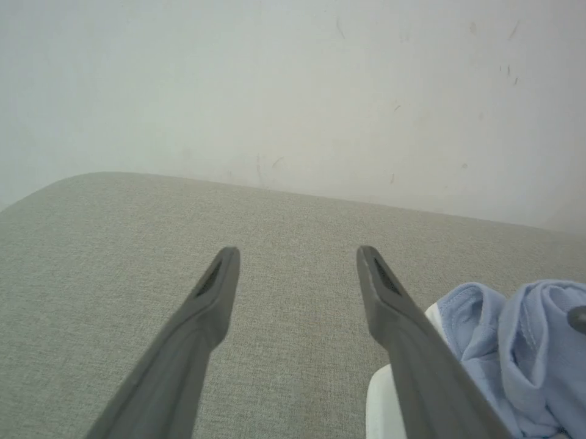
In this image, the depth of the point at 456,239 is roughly 0.356 m.
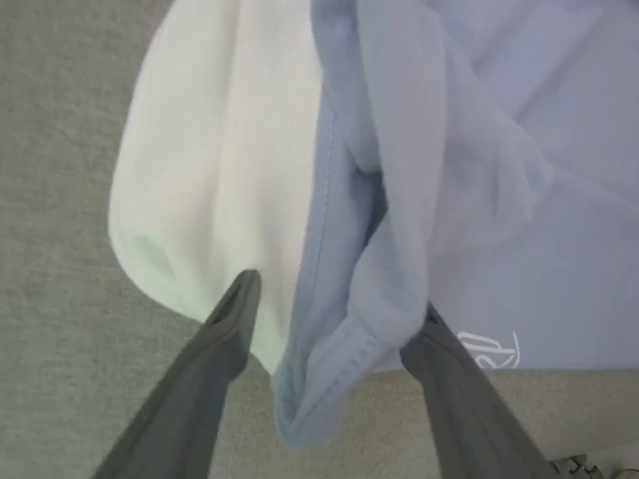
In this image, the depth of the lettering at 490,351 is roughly 0.162 m.
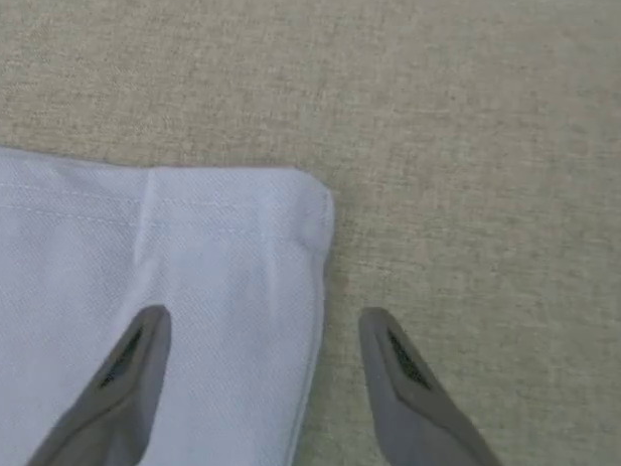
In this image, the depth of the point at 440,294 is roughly 0.164 m.
